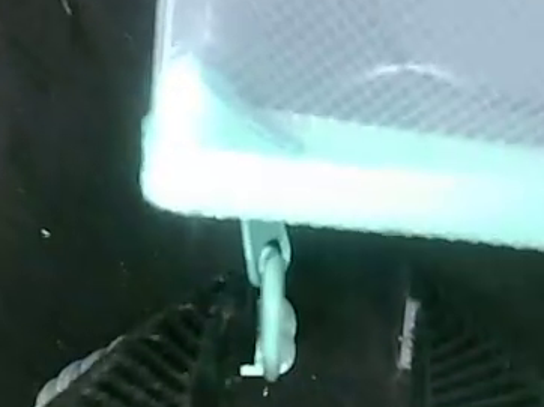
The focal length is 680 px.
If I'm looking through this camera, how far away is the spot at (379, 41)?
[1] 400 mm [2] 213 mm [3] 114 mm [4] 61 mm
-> [3]
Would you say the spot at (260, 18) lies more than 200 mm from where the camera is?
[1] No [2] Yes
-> [1]
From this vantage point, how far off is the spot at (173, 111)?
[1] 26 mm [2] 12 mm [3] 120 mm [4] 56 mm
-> [3]
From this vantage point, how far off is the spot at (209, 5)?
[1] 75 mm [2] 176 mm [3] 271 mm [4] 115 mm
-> [4]
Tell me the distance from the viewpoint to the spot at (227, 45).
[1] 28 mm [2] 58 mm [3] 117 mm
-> [3]
